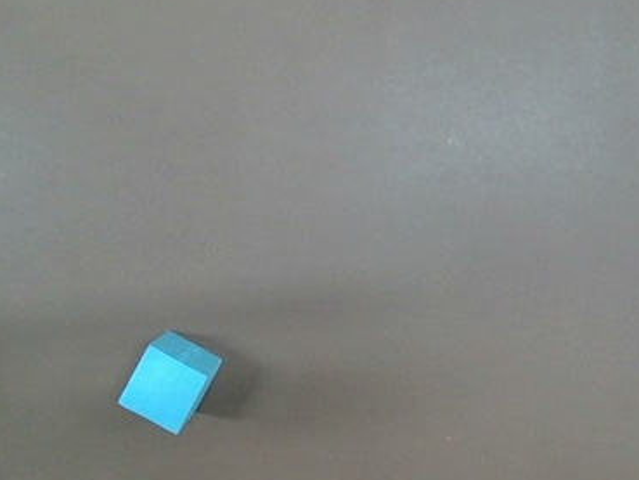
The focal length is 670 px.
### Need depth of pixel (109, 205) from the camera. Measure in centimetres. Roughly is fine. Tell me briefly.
The camera sees pixel (109, 205) at a depth of 65 cm.

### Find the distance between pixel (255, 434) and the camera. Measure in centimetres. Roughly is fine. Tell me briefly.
The distance from the camera to pixel (255, 434) is 65 cm.

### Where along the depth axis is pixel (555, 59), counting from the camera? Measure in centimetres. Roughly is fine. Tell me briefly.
The range from the camera to pixel (555, 59) is 60 cm.

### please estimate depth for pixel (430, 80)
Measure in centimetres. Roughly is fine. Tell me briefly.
Seen from the camera, pixel (430, 80) lies at a depth of 61 cm.

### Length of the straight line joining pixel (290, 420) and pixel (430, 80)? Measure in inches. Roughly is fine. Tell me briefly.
The estimated distance from pixel (430, 80) to pixel (290, 420) is 14 in.

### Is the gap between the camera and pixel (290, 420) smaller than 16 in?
No

